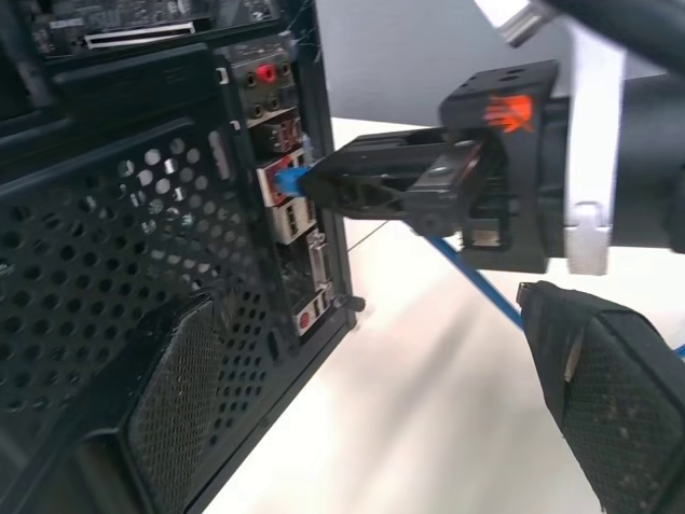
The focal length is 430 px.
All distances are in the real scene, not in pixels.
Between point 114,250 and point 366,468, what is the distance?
0.509 feet

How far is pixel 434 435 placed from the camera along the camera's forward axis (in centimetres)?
21.9

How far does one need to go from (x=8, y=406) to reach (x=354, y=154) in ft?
0.45

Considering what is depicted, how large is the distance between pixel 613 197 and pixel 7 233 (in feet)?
0.53

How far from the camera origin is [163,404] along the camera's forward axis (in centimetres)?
6.5

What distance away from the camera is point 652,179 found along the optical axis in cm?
10.9

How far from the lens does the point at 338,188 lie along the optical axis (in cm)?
16.7

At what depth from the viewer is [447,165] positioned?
0.11 m

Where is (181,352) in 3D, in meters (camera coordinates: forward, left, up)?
(0.073, 0.028, -0.016)

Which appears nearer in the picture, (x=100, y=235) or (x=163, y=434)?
(x=163, y=434)

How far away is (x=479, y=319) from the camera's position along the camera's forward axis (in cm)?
28.4

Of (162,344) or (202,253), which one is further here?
(202,253)

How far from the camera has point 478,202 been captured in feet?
0.44

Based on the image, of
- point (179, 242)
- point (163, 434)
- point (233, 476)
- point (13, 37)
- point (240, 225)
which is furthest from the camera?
point (233, 476)

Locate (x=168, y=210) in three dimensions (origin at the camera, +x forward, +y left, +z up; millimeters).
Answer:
(150, 61, 17)

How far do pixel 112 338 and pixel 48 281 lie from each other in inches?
1.20

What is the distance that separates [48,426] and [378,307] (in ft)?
0.70

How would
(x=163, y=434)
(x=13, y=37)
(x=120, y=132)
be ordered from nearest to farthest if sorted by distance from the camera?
1. (x=163, y=434)
2. (x=13, y=37)
3. (x=120, y=132)

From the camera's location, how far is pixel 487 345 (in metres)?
0.26

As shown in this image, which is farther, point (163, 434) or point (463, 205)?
point (463, 205)

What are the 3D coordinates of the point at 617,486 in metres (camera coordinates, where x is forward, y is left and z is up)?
(0.065, -0.043, -0.036)

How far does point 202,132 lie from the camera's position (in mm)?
156

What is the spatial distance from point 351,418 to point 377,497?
45mm
